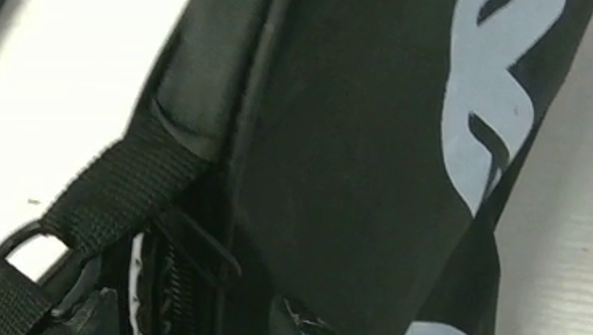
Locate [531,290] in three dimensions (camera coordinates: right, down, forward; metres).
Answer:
(0.097, 0.052, 0.301)

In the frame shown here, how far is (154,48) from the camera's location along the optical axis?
0.417 metres

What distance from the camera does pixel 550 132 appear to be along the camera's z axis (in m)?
0.312

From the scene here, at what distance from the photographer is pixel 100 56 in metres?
0.434

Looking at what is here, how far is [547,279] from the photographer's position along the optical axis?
29.9cm

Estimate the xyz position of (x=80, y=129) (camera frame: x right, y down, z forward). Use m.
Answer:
(-0.136, -0.024, 0.428)

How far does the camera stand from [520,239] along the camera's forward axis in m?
0.307

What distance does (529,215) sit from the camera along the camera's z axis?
0.307m

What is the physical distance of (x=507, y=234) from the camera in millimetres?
310

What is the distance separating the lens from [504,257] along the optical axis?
30.8cm

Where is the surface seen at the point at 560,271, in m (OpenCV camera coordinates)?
(0.107, 0.043, 0.298)

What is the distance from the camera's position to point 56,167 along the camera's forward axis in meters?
0.433
